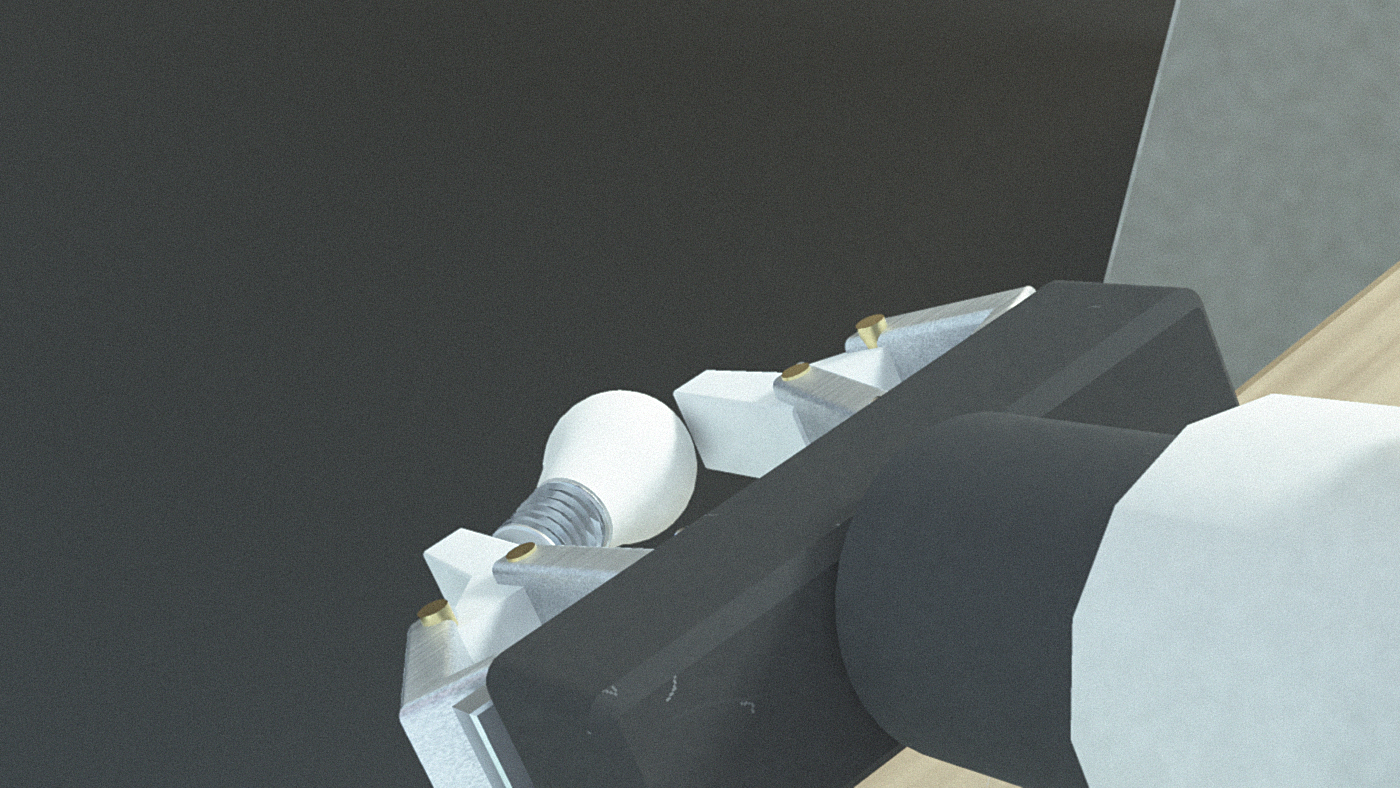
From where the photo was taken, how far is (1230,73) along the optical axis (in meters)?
1.174

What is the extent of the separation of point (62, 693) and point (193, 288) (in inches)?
10.56

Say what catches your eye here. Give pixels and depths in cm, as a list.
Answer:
- bulb (608, 475): 37.2 cm

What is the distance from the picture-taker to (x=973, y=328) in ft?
1.176

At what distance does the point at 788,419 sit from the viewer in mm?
360

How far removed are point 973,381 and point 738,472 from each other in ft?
0.237

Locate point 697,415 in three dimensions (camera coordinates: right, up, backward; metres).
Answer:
(0.000, -0.003, -0.383)

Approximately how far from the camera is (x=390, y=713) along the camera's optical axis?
1356mm

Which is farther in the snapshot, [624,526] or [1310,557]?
[624,526]

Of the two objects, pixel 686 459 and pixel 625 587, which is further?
pixel 686 459

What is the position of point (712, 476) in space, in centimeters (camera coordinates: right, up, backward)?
(0.7, -4.8, -142.8)

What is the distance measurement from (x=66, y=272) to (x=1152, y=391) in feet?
4.160

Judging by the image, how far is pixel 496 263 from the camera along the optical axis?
1.501m

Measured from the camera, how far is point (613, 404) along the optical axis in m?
0.379

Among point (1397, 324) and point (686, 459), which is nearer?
point (686, 459)

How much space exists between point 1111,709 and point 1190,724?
0.011m

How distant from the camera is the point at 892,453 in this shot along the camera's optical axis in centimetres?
30.6

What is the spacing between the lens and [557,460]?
1.231ft
